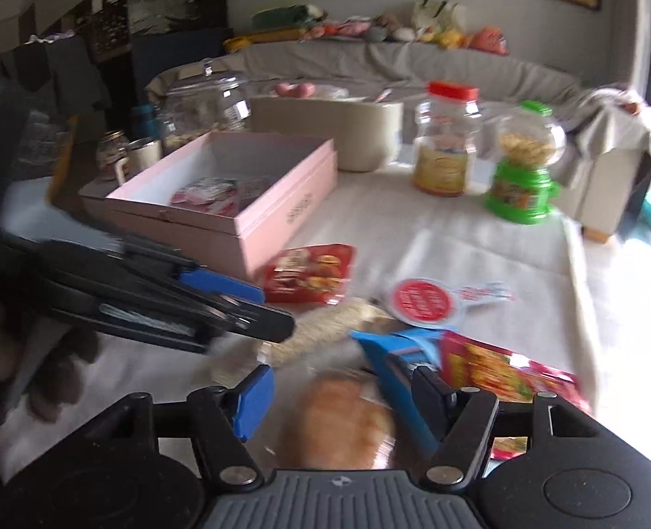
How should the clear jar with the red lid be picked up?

Grip it firmly around the body rather than by the lid, and keep it upright.

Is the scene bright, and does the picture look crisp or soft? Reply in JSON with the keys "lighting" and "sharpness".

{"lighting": "daylight, brightest on the right side", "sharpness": "somewhat soft"}

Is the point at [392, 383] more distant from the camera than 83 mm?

Yes.

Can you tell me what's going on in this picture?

Black gripper parts with blue pads are held over a cloth-covered table scattered with snack packets, a pink box, jars and other containers.

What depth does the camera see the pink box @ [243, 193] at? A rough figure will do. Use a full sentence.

From the lens, the pink box @ [243, 193] is about 434 mm away.

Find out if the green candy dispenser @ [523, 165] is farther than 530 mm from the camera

No.

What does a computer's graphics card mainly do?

Renders images for the display

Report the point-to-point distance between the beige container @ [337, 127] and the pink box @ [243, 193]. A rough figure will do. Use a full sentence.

The Euclidean distance from the beige container @ [337, 127] to the pink box @ [243, 193] measures 159 mm.

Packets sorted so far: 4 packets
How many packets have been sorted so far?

So far, 4 packets have been sorted.

